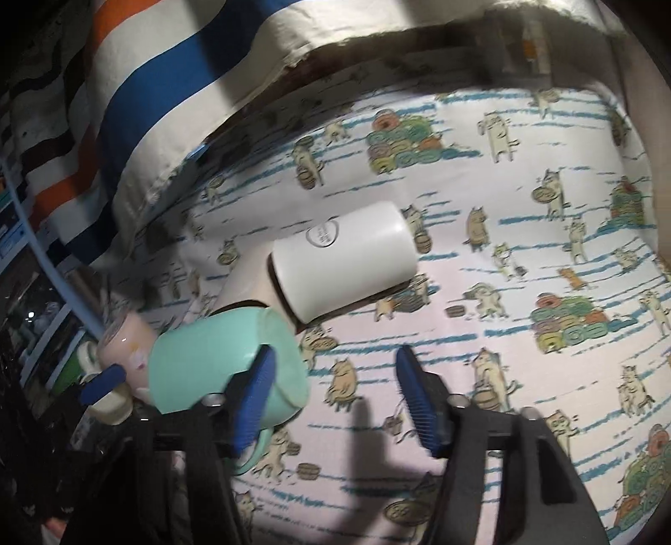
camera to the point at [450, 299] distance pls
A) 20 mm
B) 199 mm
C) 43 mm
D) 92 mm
B)
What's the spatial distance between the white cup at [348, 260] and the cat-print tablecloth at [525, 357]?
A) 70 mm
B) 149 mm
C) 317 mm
B)
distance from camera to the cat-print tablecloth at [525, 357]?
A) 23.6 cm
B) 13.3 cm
B)
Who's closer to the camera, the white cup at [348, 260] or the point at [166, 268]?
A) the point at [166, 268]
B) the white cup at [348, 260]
B)
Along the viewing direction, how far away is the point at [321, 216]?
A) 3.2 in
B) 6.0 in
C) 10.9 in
C)
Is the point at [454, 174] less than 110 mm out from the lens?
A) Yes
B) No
B)
